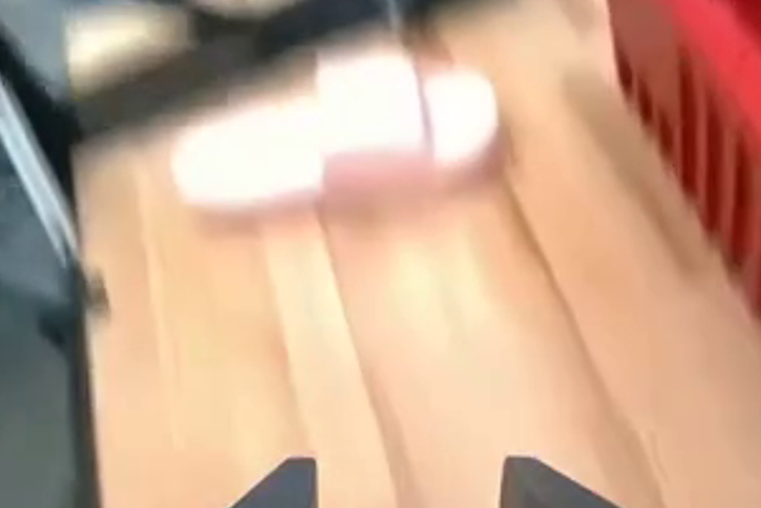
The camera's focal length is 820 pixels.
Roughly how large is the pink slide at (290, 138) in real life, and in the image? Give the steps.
Real size ≈ 25.2 cm
Edges: (173, 156), (496, 108)
Size in the image = √((496 − 173)² + (156 − 108)²) = 327 px
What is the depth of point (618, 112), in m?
0.575
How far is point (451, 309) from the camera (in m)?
0.542
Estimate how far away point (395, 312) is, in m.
0.554
